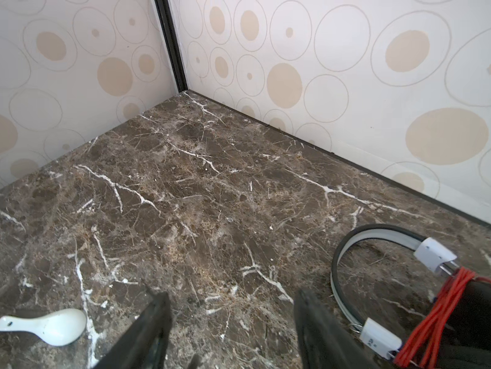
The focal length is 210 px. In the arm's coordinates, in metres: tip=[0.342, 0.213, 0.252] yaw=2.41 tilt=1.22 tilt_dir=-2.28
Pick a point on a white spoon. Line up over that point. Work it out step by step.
White spoon: pixel (59, 327)
Spot straight below the gripper: (243, 358)
Gap right in the picture ≈ -0.261 m
Gap up in the picture ≈ 0.036 m
Picture right, in the arm's axes = (cos(yaw), sin(yaw)) = (cos(2.41), sin(2.41)) = (-0.744, 0.668)
Picture up, in the arm's axes = (-sin(yaw), cos(yaw)) = (-0.668, -0.744)
Move = gap right * picture right + gap up * picture up = -0.261 * (-0.744, 0.668) + 0.036 * (-0.668, -0.744) = (0.170, -0.201) m
Goal = tip + move = (0.342, 0.213) + (0.170, -0.201) = (0.512, 0.012) m
Length of the move = sqrt(0.170^2 + (-0.201)^2) = 0.263 m
Lined up before moving (within 0.02 m)? 0.263 >= 0.02, so no
